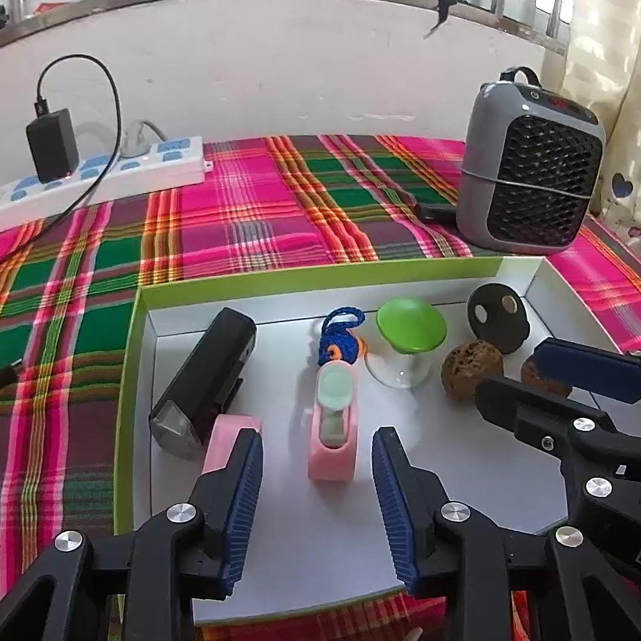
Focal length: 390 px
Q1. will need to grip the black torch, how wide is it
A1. I'd put it at 0.025 m.

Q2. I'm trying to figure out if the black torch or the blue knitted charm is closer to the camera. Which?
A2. Pretty sure it's the black torch.

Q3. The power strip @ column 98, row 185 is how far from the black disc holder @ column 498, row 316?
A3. The distance is about 0.336 m.

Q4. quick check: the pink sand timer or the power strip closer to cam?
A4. That would be the pink sand timer.

